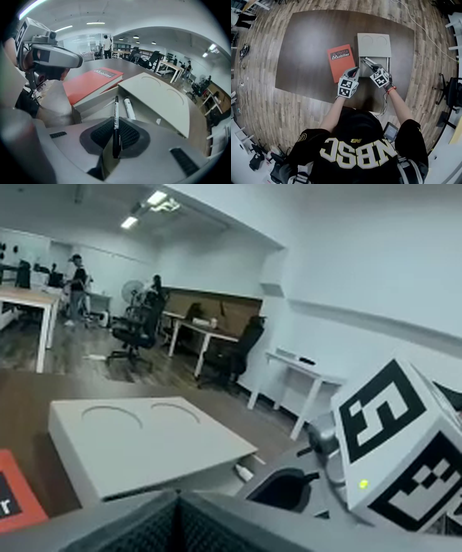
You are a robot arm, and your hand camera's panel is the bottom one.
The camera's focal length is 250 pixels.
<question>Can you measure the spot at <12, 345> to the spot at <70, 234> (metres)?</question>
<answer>3.327 metres</answer>
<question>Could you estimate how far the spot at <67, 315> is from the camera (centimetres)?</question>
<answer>435.3 centimetres</answer>
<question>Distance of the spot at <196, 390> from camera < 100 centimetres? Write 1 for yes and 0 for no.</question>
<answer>1</answer>
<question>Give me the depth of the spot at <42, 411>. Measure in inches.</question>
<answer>12.6 inches</answer>
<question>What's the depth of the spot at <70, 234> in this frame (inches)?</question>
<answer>165.0 inches</answer>
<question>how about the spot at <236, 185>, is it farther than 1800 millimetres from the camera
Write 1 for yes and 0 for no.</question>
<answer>1</answer>
